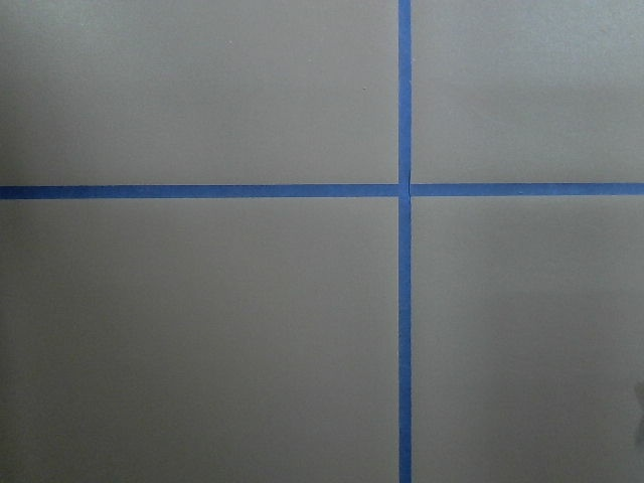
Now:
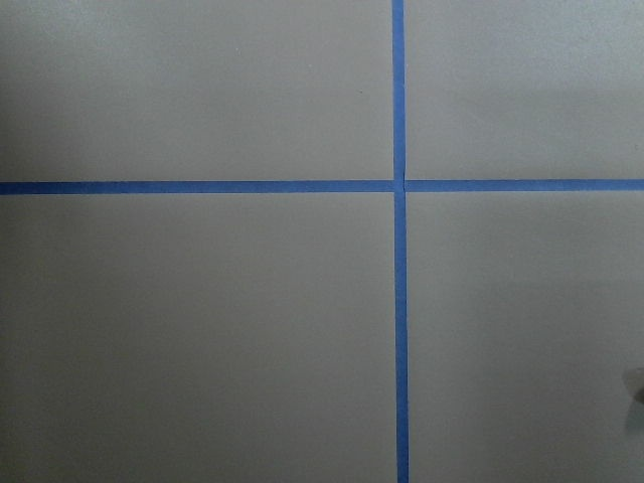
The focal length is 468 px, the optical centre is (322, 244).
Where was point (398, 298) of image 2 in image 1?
[402, 308]
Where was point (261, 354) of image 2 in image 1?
[258, 366]
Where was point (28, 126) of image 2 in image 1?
[12, 127]
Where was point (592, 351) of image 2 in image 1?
[604, 363]
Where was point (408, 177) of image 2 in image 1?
[413, 181]
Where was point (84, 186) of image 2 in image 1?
[71, 191]
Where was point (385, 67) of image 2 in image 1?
[391, 63]
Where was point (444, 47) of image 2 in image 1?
[453, 41]
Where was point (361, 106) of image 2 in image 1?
[364, 104]
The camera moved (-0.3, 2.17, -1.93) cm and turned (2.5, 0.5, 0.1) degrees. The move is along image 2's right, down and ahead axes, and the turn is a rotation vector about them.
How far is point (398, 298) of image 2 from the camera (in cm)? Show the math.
In image 1: (402, 308)
Lens distortion: small
Without the rotation = (402, 308) rotated by (-2.5, -0.5, -0.1) degrees = (398, 329)
Shift in y = 329 - 298 = 31 px
Pixels from centre = 329 - 244 = 85 px
Depth = (focal length * move down - pixels from centre * move ahead) / shift = (468 * 2.17 - 85 * (-1.93)) / 31 = (1015.56 - (-164.05)) / 31 = 1179.61 / 31 = 38.1 cm
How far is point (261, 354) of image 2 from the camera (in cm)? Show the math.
In image 1: (258, 366)
Lens distortion: small
Without the rotation = (258, 366) rotated by (-2.5, -0.5, -0.1) degrees = (253, 388)
Shift in y = 388 - 354 = 34 px
Pixels from centre = 388 - 244 = 144 px
Depth = (focal length * move down - pixels from centre * move ahead) / shift = (468 * 2.17 - 144 * (-1.93)) / 34 = (1015.56 - (-277.92)) / 34 = 1293.48 / 34 = 38.0 cm
